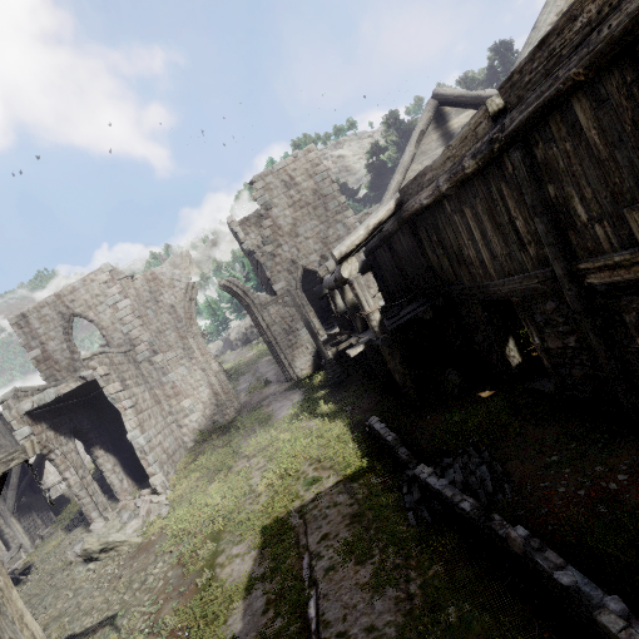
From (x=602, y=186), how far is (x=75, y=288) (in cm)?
2239

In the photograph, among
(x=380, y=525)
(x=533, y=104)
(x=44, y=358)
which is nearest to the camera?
(x=533, y=104)

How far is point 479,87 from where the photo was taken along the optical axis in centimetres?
6705

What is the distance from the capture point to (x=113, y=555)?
12.4 meters

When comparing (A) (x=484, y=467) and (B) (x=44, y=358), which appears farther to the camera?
(B) (x=44, y=358)

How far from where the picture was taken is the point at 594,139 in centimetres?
542

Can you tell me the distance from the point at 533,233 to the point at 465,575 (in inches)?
217

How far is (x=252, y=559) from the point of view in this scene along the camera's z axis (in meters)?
8.20

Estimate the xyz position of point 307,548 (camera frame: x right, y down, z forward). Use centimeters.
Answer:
(-26, 460, 771)

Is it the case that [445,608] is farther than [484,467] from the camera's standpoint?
No

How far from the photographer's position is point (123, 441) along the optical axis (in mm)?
20354

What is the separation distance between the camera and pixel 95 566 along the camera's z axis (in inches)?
484

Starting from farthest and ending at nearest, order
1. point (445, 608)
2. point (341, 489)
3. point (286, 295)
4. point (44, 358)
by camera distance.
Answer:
point (44, 358), point (286, 295), point (341, 489), point (445, 608)

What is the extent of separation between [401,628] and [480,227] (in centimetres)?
720

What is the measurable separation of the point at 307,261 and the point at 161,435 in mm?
12014

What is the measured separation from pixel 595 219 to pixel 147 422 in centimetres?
1744

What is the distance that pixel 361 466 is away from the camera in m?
9.77

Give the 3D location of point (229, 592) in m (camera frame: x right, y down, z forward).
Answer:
(-1.81, 5.46, 7.51)

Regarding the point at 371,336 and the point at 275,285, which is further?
the point at 275,285

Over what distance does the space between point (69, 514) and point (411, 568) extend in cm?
2690

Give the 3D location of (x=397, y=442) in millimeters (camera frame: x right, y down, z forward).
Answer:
(1667, 2701, 8648)

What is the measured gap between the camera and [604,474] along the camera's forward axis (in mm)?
6177

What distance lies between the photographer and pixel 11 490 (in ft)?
70.4
